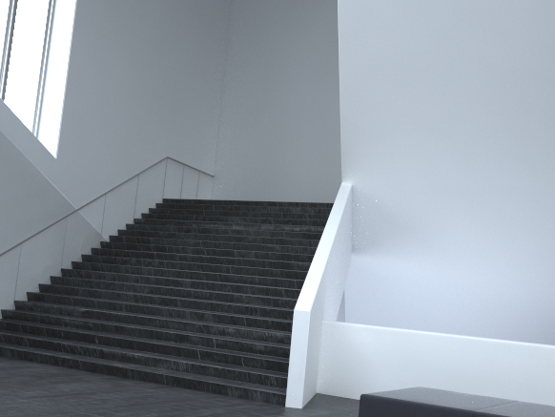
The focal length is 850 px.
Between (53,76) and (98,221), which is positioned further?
(98,221)

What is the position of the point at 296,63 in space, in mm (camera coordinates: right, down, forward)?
(544, -4207, 24431)

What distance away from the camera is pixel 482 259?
1611 centimetres

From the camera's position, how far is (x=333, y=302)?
48.0 ft

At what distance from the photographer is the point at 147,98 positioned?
21004mm

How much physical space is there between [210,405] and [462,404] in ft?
12.0

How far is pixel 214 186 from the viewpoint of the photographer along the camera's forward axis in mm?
25483

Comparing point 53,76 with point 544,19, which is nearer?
point 544,19

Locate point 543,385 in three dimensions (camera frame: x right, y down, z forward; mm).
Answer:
(3492, 2331, 11058)

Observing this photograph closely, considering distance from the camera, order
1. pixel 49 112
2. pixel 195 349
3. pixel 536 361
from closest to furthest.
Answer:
1. pixel 536 361
2. pixel 195 349
3. pixel 49 112

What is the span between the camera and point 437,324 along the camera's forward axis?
18712 millimetres

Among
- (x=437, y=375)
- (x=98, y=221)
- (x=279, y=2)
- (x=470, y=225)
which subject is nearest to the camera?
(x=437, y=375)

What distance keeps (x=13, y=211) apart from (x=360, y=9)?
24.7 feet

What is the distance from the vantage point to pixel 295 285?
594 inches

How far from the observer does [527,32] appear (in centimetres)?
1185

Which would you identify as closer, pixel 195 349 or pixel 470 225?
pixel 195 349

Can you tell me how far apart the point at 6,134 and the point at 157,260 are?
153 inches

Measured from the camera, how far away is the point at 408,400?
26.6ft

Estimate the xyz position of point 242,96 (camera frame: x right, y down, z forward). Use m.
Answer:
(-1.04, -3.35, 25.34)

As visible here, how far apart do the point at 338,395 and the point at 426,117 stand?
4.91 metres

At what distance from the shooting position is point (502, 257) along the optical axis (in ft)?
51.5

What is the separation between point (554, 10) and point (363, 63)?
3768mm

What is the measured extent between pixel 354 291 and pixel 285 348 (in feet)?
25.0
